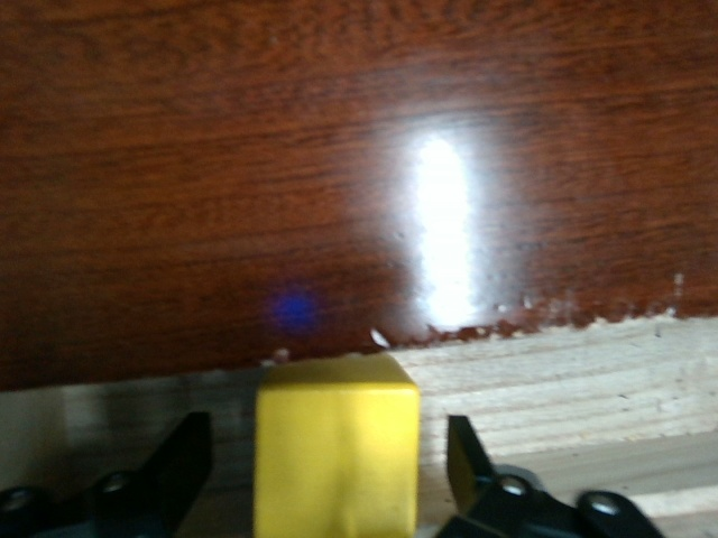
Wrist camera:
Am I right that the block at column 338, row 450 is closer to the camera than the spot at pixel column 485, row 248, or not?
A) No
B) Yes
A
Verify: the spot at pixel column 394, row 361 has smaller depth from the camera than the spot at pixel column 493, row 200.
A) Yes
B) No
B
distance from camera to the spot at pixel column 398, row 465?
A) 83 mm
B) 132 mm
C) 210 mm
D) 333 mm
B
is the spot at pixel column 642, row 300 nearer to camera compared to the spot at pixel column 646, row 409
A) Yes
B) No
A
Find the depth of the spot at pixel column 359, row 251.
A) 153 mm
B) 96 mm
B
Find the distance between the spot at pixel column 485, row 248 and the block at column 338, row 450.
A) 125 mm
B) 76 mm
B
